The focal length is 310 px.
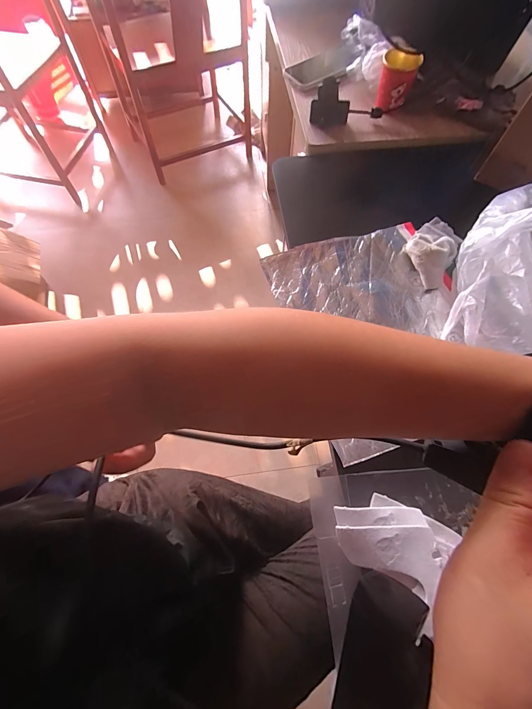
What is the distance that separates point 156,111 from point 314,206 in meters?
1.469

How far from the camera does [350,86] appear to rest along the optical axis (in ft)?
2.075

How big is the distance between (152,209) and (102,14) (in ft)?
3.486

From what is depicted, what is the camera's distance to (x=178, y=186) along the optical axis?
5.336ft

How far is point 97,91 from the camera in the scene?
1.737 metres

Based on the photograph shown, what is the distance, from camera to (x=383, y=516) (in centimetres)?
30.0

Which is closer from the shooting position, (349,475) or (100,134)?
(349,475)

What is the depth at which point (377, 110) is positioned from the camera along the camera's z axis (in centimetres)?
56.5

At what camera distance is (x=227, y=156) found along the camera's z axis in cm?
167.4

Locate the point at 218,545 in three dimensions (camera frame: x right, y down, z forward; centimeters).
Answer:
(-6.5, 26.1, 42.4)

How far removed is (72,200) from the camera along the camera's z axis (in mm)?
1544

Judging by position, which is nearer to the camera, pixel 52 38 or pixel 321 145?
pixel 321 145

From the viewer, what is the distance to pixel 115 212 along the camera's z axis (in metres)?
1.616

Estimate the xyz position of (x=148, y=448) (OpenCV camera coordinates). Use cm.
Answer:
(-9.7, 7.7, 25.6)

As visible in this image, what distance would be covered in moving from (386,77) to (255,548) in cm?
81.2

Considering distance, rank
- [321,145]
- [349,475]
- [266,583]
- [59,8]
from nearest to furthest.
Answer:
[349,475] → [266,583] → [321,145] → [59,8]

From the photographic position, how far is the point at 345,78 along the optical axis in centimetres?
63.7

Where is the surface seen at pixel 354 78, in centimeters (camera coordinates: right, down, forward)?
(17.8, -55.9, 62.8)

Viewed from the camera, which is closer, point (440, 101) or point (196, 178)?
point (440, 101)

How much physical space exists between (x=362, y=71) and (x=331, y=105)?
120 millimetres

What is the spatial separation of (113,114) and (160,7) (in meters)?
0.584

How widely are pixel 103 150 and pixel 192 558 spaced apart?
2.071 meters

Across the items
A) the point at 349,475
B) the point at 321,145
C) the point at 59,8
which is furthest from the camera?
the point at 59,8
